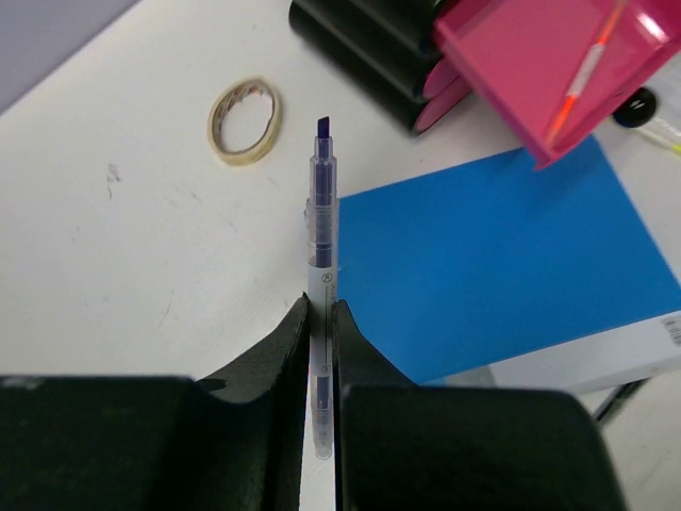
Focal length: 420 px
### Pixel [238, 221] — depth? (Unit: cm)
About 44.5 centimetres.

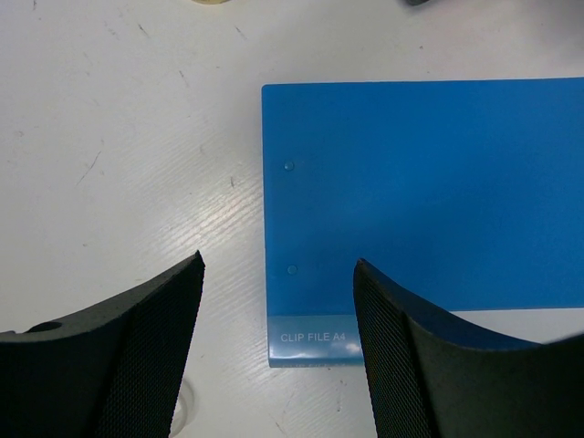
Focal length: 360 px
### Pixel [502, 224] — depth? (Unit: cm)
About 30.1 centimetres.

